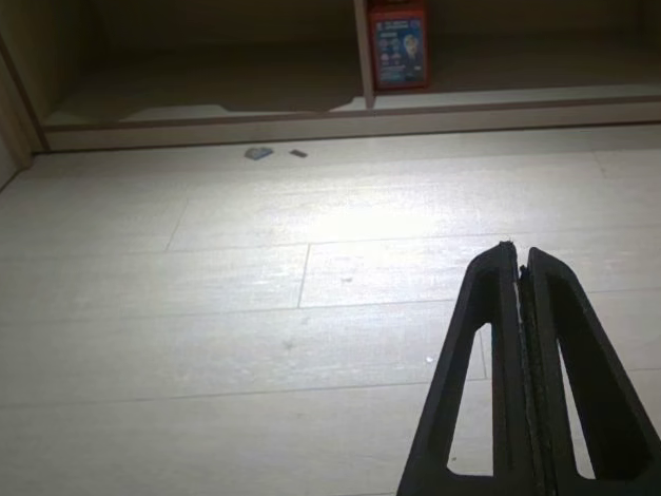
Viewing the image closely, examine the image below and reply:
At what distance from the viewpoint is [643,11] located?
73.50 inches

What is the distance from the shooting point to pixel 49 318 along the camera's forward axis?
1.305 metres

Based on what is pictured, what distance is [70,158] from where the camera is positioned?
1.796m

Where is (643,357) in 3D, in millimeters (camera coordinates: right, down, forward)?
(493, 171, 1005)

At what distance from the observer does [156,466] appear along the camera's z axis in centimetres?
99.3

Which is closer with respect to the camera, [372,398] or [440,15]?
[372,398]

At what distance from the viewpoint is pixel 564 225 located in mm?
1324

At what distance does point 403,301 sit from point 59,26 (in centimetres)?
124.5

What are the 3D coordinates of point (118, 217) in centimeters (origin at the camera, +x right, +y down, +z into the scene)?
(-43.1, -5.9, 154.5)

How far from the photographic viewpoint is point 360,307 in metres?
1.202

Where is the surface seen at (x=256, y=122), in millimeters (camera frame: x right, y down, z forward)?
(-165, -297, 1730)

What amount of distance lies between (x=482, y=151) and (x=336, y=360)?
0.738 meters

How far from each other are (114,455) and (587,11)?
1.708 meters

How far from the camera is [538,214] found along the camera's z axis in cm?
137.0

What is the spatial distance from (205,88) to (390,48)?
501mm

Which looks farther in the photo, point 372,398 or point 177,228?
point 177,228

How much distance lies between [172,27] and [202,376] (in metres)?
1.307

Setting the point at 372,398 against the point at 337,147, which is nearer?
the point at 372,398

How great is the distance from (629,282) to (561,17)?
109.7 cm

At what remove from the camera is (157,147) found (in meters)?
1.790

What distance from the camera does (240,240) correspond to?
4.665 ft
